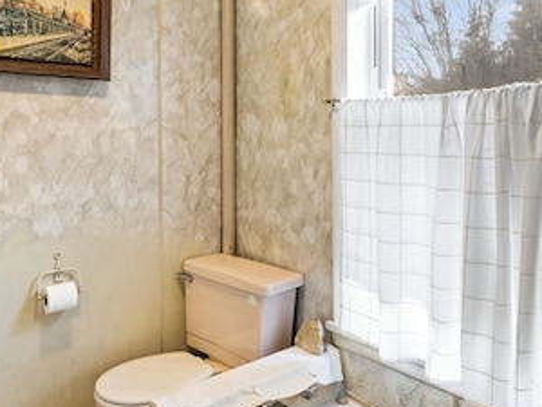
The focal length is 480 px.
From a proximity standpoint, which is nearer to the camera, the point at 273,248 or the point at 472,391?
the point at 472,391

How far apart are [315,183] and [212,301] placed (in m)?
0.70

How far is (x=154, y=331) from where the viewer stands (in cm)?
228

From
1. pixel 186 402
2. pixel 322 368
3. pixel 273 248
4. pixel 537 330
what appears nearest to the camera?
pixel 537 330

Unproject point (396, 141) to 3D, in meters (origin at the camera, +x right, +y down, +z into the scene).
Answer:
(0.41, -0.21, 1.56)

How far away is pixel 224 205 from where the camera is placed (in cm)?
239

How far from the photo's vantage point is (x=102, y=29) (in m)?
1.92

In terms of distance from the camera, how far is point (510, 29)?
1.38 m

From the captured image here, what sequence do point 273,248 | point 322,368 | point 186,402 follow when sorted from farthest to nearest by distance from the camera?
point 273,248, point 322,368, point 186,402

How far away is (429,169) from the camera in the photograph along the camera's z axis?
1516mm

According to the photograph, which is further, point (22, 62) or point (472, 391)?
point (22, 62)

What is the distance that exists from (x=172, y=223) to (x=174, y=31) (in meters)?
0.90

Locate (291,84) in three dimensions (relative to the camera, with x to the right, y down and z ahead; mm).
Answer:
(89, -518, 2009)

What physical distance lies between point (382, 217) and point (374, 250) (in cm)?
14

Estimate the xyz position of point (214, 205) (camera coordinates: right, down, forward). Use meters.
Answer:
(-0.28, 0.00, 2.39)

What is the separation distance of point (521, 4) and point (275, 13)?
1035 mm

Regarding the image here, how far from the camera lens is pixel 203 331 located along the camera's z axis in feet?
7.30

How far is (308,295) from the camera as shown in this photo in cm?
203

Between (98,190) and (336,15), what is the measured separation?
4.00 ft

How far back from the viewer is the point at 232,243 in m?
2.42

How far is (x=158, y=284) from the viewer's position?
227 centimetres

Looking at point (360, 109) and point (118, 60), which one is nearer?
point (360, 109)

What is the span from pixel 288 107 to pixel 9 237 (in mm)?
1223
